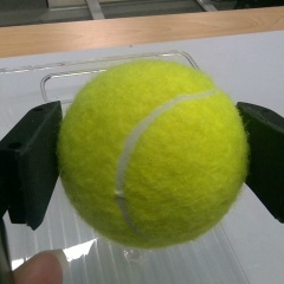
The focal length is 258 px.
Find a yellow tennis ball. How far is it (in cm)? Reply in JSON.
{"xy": [151, 153], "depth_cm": 7.5}
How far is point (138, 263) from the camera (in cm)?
18.7
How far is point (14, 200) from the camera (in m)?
0.080
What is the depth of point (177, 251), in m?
0.194
